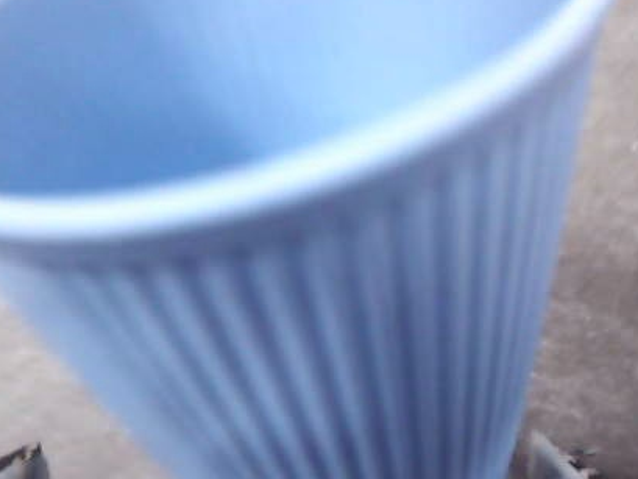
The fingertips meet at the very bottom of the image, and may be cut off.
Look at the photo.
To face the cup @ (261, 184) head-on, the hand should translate 0.1 inches left and 2.5 inches up.
